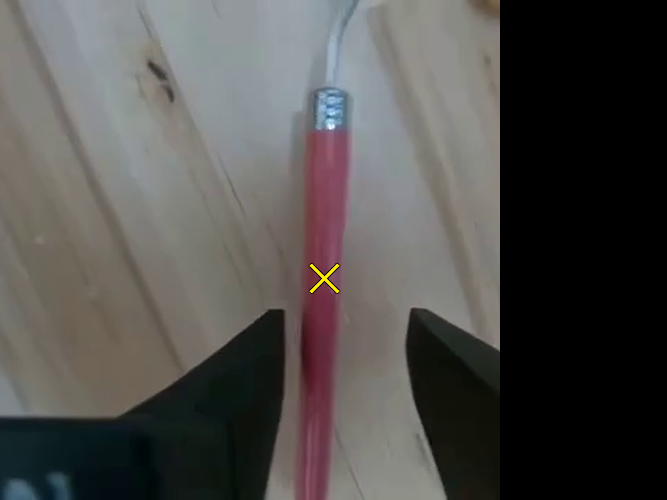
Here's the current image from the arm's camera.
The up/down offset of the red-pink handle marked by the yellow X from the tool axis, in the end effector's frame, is 0.011 meters up.
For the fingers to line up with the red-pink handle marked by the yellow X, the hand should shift 0.006 meters left.
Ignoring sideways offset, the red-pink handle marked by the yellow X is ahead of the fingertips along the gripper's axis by 0.006 meters.
